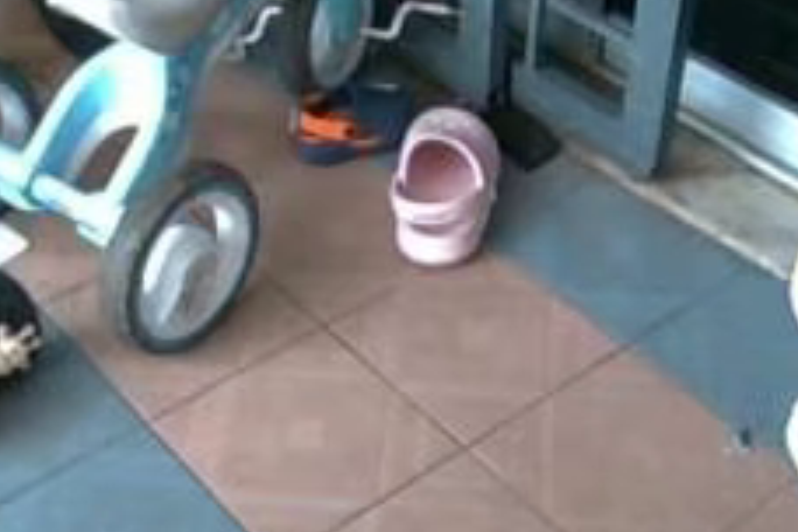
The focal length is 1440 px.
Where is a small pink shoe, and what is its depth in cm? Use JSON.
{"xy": [439, 180], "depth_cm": 138.5}
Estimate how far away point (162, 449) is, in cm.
119.6
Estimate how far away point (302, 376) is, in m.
1.250
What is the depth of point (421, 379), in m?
1.240
